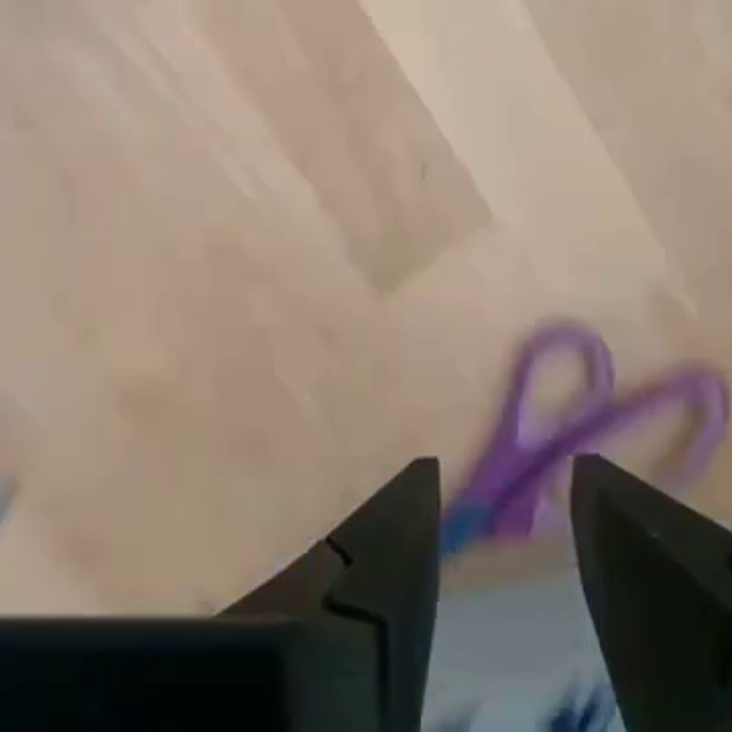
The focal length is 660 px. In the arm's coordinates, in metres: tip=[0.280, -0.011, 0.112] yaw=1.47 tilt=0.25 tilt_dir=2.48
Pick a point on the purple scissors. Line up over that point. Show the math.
Purple scissors: pixel (586, 415)
Where the gripper would land: (423, 367)
Gap right in the picture ≈ 0.061 m
Gap up in the picture ≈ -0.020 m
Picture right, in the arm's axes = (cos(yaw), sin(yaw)) = (cos(1.47), sin(1.47)) = (0.101, 0.995)
Picture up, in the arm's axes = (-sin(yaw), cos(yaw)) = (-0.995, 0.101)
Move = gap right × picture right + gap up × picture up = 0.061 × (0.101, 0.995) + (-0.020) × (-0.995, 0.101) = (0.026, 0.059) m
Target = tip + move = (0.280, -0.011) + (0.026, 0.059) = (0.306, 0.048) m
Length of the move = √(0.026² + 0.059²) = 0.064 m
Lined up before the move (within 0.02 m)? 0.064 ≥ 0.02, so no
